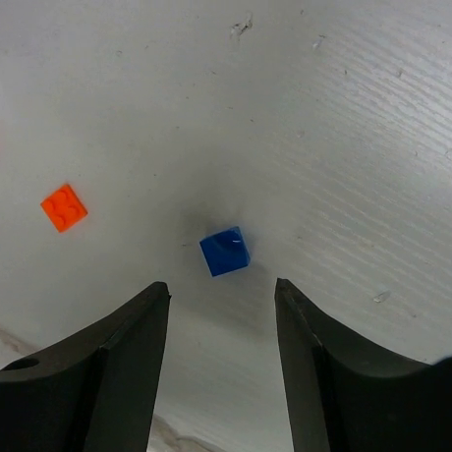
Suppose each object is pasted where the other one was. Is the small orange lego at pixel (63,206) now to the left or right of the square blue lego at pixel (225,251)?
right
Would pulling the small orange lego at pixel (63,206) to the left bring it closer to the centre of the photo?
no
